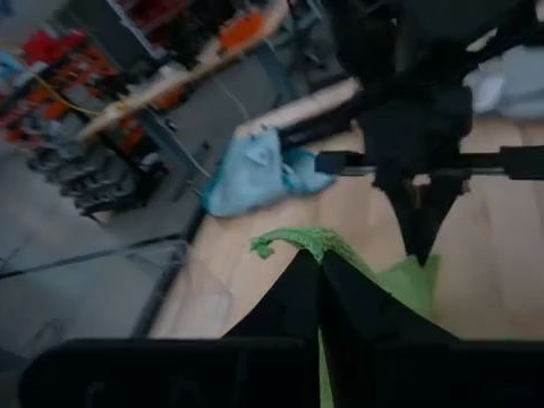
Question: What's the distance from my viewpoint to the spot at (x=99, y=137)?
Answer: The camera is 330.4cm from the spot at (x=99, y=137).

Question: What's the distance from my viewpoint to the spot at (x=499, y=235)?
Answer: The camera is 35.7cm from the spot at (x=499, y=235).

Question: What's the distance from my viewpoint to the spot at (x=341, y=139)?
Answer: The camera is 63.9cm from the spot at (x=341, y=139).

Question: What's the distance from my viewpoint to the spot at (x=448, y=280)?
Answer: The camera is 35.6cm from the spot at (x=448, y=280).

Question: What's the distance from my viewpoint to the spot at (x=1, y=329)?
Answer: The camera is 329.2cm from the spot at (x=1, y=329).

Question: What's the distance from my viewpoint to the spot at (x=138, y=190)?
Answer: The camera is 351.7cm from the spot at (x=138, y=190).

